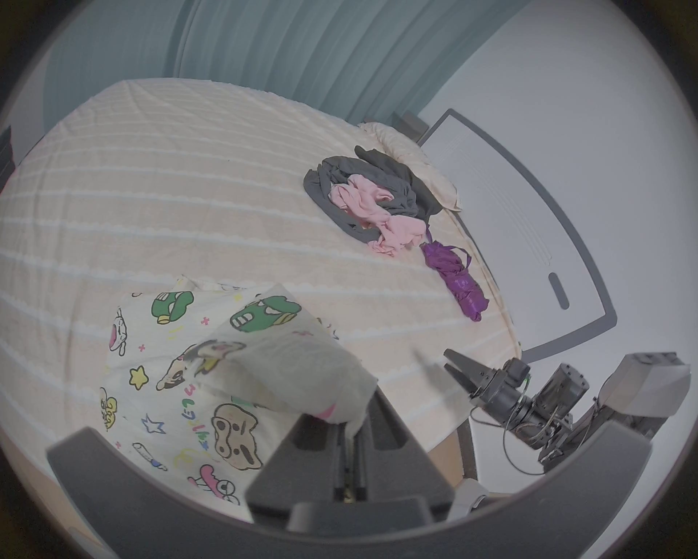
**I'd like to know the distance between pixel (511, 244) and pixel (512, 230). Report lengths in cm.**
6.5 centimetres

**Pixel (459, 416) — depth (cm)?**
32.0 centimetres

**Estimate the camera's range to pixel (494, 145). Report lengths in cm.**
70.8 centimetres

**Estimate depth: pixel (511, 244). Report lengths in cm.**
68.0 centimetres

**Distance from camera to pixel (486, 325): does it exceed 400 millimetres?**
yep

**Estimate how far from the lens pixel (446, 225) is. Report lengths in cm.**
80.5 centimetres

